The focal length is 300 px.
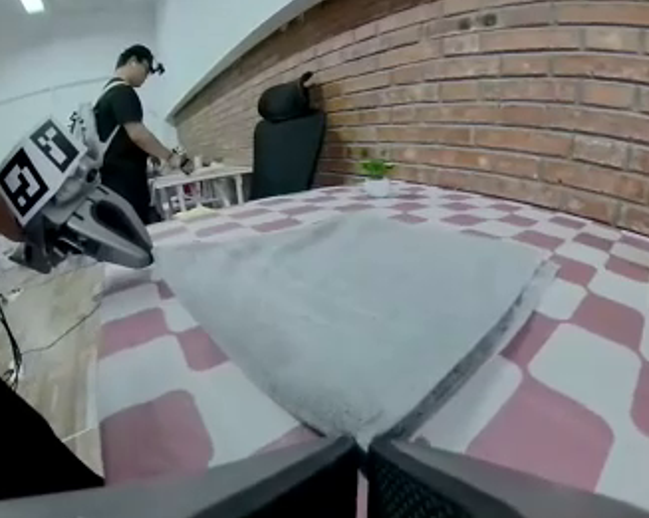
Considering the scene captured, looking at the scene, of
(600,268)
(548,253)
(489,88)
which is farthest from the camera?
(489,88)

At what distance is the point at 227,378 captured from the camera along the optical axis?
18.8 centimetres

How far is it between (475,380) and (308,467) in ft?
0.427

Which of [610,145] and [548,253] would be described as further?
[610,145]

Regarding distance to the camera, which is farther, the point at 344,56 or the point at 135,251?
the point at 344,56

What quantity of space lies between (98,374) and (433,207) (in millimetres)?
605

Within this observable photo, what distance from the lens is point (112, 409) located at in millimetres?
165

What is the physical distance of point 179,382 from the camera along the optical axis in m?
0.188

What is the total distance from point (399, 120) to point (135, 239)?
32.32 inches

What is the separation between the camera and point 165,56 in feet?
10.359

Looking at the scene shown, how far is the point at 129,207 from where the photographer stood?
1.200ft

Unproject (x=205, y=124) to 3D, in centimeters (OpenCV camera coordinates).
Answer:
(-112.4, -126.3, 270.1)

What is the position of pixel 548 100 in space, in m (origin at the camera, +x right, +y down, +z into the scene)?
(0.473, -0.366, 0.517)

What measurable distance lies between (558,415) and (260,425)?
17.0cm

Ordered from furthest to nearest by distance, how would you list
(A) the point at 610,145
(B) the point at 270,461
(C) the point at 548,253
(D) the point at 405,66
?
(D) the point at 405,66 > (A) the point at 610,145 > (C) the point at 548,253 > (B) the point at 270,461

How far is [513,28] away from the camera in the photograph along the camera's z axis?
0.531 meters

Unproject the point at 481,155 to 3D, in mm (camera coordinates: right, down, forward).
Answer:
(394, -276, 697)

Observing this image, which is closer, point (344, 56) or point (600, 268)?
point (600, 268)

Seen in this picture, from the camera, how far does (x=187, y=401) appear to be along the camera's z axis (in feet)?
0.558

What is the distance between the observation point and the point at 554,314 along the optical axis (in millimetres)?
214

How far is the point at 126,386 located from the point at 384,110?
3.291 feet

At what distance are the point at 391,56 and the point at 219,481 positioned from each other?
1068mm

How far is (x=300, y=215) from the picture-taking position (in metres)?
0.592
